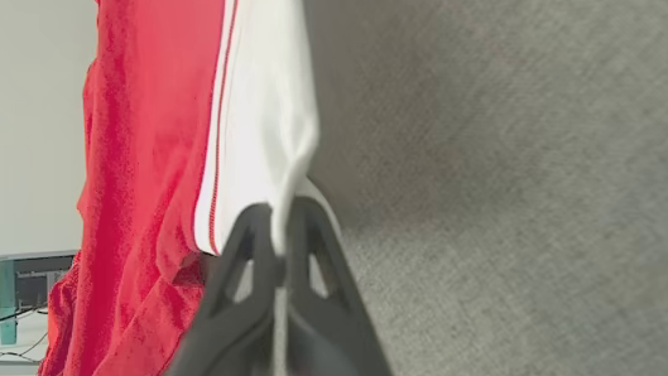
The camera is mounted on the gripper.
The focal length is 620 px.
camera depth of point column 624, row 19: 3.5 in
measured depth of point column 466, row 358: 5.1 in
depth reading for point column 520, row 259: 4.4 in
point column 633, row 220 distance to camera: 3.7 in
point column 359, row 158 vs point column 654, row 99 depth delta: 2.5 in
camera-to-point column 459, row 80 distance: 4.7 in
